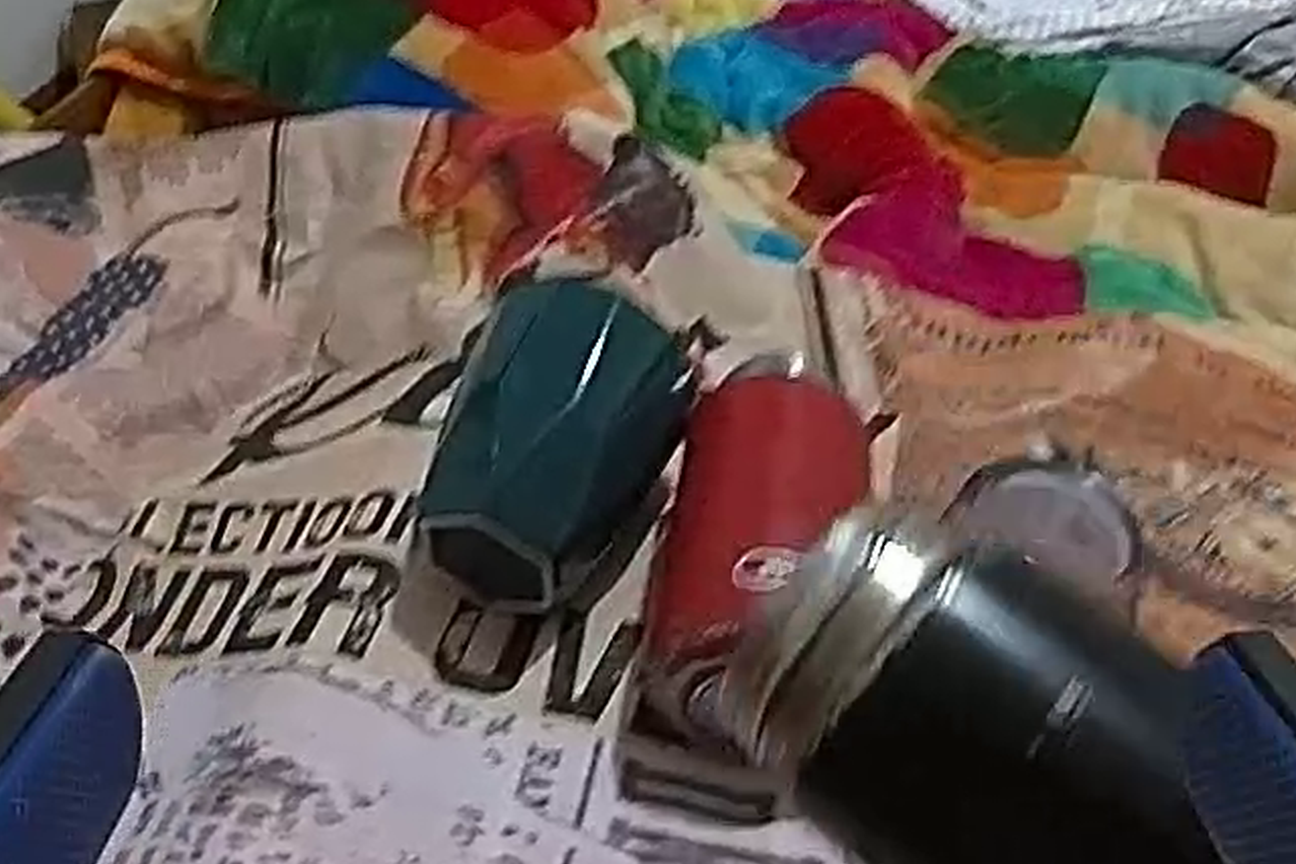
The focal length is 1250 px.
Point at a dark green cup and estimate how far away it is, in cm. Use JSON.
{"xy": [548, 455], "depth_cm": 35.3}
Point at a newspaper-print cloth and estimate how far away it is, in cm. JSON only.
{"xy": [335, 810], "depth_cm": 30.9}
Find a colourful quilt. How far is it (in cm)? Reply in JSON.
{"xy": [761, 15], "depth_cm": 97.5}
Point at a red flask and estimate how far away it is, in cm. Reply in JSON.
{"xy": [761, 485], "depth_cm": 35.1}
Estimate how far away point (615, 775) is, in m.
0.328
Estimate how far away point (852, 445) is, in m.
0.375
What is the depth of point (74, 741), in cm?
9.7
